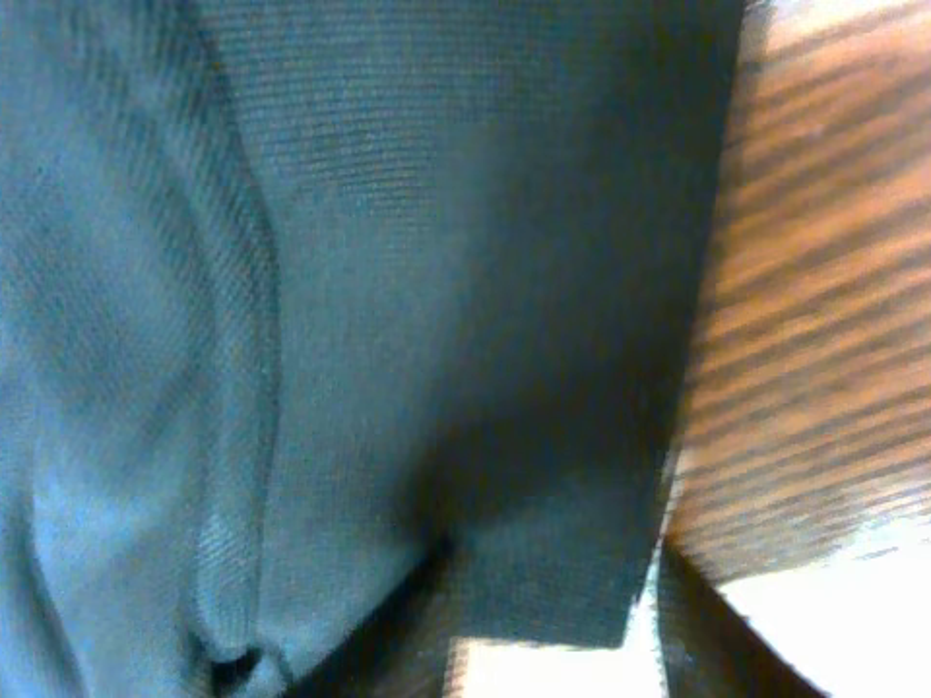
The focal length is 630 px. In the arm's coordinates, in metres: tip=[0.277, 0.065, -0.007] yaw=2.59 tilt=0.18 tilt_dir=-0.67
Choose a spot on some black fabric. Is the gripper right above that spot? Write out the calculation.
Black fabric: at (324, 216)
Where the gripper would land: (553, 577)
Error right in the picture ≈ -0.027 m
Error up in the picture ≈ 0.055 m
Picture right, in the arm's axes = (cos(yaw), sin(yaw)) = (cos(2.59), sin(2.59)) = (-0.852, 0.524)
Picture up, in the arm's axes = (-sin(yaw), cos(yaw)) = (-0.524, -0.852)
Move = error right × picture right + error up × picture up = -0.027 × (-0.852, 0.524) + 0.055 × (-0.524, -0.852) = (-0.006, -0.061) m
Target = tip + move = (0.277, 0.065) + (-0.006, -0.061) = (0.271, 0.004) m
Length of the move = √((-0.006)² + (-0.061)²) = 0.061 m
Lined up (within 0.02 m)? 0.061 ≥ 0.02, so no
